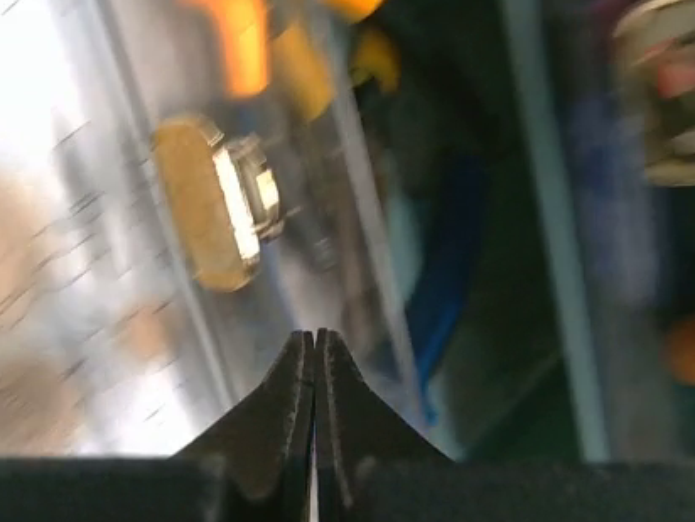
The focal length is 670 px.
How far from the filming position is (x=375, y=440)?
86mm

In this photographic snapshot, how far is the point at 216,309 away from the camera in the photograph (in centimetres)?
19.9

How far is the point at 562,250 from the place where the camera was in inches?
7.17

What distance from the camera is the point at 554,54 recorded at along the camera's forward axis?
164mm

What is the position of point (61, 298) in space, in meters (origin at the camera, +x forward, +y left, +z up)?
(0.166, 0.073, -0.009)

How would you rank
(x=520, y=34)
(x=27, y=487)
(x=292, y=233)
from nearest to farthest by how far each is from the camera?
(x=27, y=487) → (x=520, y=34) → (x=292, y=233)

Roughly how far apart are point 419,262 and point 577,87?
0.10 m

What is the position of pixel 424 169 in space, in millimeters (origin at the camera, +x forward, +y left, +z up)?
(251, -29, 34)

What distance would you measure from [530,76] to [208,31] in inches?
3.71

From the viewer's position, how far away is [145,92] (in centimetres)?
18.1

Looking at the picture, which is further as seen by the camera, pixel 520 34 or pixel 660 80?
pixel 520 34

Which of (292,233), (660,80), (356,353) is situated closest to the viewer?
(660,80)

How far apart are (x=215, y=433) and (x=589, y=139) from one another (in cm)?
12.6

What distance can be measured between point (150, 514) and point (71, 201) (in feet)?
0.49

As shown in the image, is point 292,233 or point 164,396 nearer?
point 164,396

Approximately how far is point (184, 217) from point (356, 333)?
8.4 centimetres

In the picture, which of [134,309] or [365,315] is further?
[365,315]

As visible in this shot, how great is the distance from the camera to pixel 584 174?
173mm

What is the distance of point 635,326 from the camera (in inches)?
7.37

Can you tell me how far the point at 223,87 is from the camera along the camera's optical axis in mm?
199

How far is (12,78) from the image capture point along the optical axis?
15.6 cm

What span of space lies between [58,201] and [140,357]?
4.8 centimetres

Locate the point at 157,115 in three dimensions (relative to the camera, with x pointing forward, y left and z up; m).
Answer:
(0.184, 0.053, 0.041)
